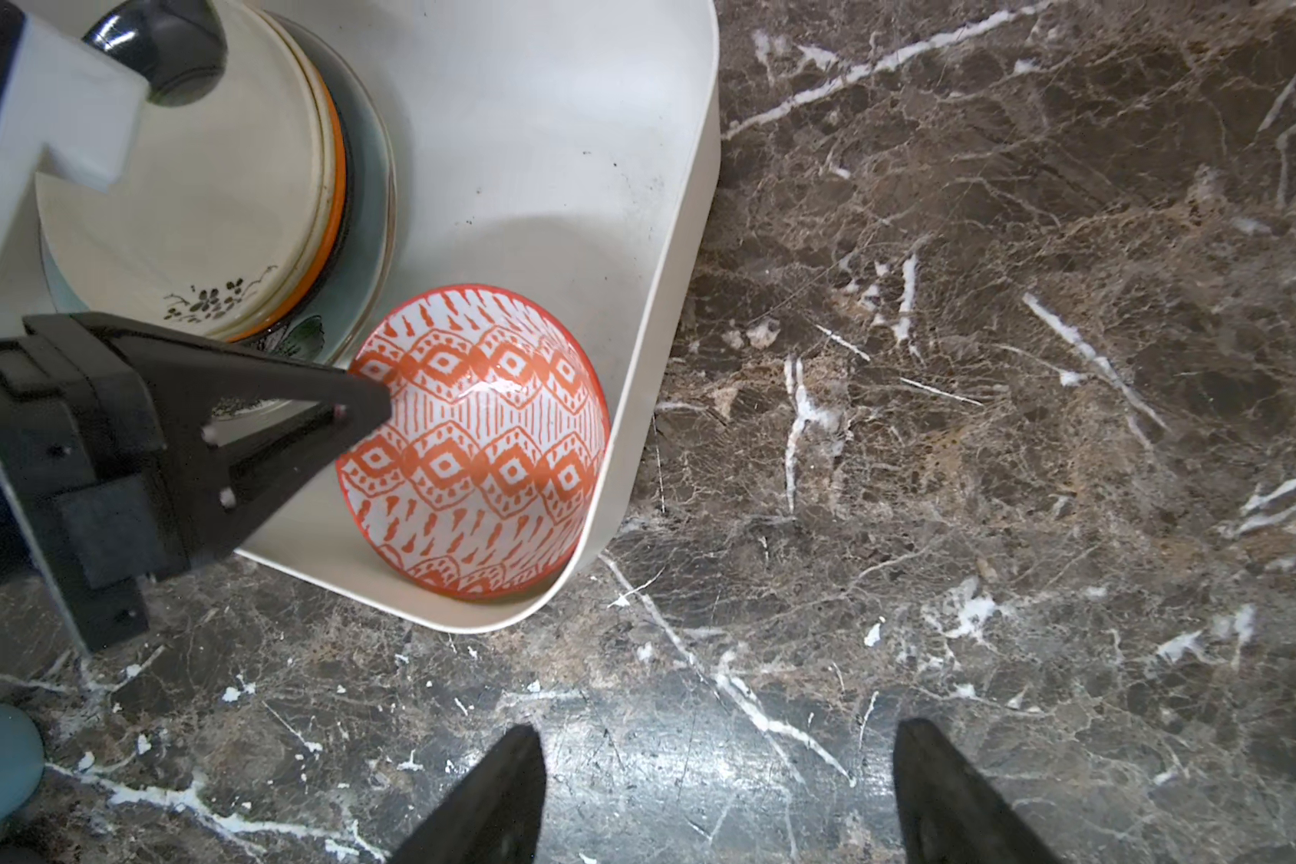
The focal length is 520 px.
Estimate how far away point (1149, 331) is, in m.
0.237
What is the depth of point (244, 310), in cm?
23.9
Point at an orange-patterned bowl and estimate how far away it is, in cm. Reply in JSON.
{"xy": [468, 484], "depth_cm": 23.6}
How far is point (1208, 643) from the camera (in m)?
0.233
